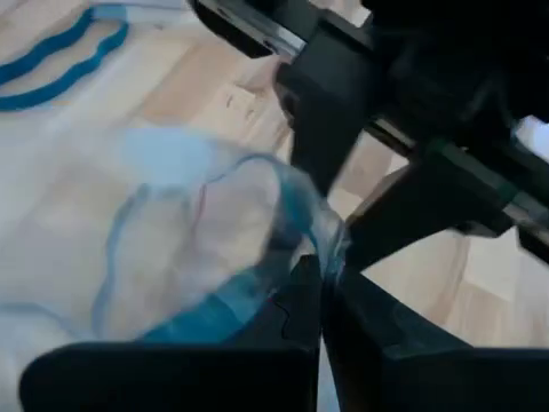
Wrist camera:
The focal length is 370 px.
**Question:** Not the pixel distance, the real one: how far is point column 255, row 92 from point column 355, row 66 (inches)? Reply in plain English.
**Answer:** 11 inches or so.

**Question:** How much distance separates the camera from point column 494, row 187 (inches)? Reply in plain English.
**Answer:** It's 4 inches away.

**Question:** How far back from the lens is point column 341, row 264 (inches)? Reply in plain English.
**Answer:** Roughly 4 inches.

